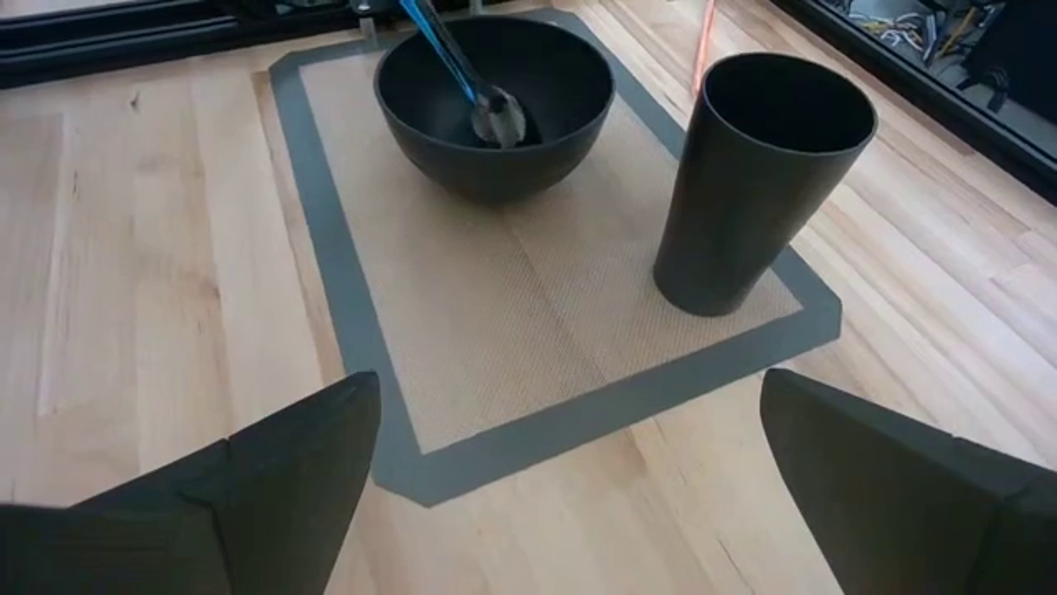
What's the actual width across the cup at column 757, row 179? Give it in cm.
The physical width of the cup at column 757, row 179 comes out to 7.1 centimeters.

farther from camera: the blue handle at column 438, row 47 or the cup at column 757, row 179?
Seen from the camera, of the blue handle at column 438, row 47 and the cup at column 757, row 179 the further one is the blue handle.

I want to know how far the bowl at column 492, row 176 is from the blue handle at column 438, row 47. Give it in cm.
A string stretched from the bowl at column 492, row 176 to the blue handle at column 438, row 47 would measure 11.7 centimeters.

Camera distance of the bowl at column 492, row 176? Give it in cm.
From the viewpoint of this photo, the bowl at column 492, row 176 is 30.9 centimeters away.

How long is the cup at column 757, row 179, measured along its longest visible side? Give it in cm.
Judging from the image, the cup at column 757, row 179 is about 14.1 centimeters long.

